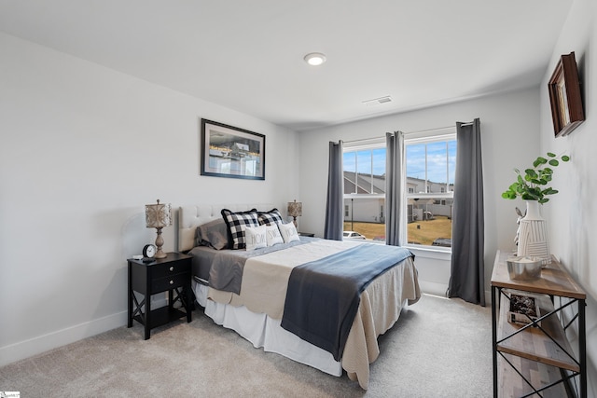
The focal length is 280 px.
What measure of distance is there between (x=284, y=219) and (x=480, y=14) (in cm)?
381

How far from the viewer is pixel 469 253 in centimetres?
350

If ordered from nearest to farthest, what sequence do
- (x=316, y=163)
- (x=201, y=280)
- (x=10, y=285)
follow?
(x=10, y=285)
(x=201, y=280)
(x=316, y=163)

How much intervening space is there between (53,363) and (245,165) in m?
2.95

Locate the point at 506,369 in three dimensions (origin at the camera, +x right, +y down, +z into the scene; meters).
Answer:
(1.39, 1.14, 1.86)

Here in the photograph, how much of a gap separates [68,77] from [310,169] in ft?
11.6

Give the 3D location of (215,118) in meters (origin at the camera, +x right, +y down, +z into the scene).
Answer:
(-1.14, -1.09, 3.78)

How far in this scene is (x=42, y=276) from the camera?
7.79 feet

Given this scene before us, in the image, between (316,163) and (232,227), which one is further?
(316,163)

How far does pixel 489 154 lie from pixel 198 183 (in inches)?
147

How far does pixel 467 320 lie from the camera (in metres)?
2.97

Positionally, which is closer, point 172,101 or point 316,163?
point 172,101

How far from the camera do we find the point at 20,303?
2262 millimetres

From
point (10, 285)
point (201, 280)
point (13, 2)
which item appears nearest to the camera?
point (13, 2)

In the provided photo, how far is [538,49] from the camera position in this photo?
2.41 meters

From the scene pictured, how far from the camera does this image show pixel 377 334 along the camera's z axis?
88.4 inches

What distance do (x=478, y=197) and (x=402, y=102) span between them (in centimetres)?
154

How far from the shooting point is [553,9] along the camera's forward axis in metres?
1.90

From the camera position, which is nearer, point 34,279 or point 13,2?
point 13,2

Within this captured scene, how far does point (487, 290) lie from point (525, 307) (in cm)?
203

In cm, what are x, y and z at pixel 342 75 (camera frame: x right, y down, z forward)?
(46, -129, 288)

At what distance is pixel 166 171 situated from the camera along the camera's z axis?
10.7 feet

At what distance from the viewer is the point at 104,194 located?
2.73 meters
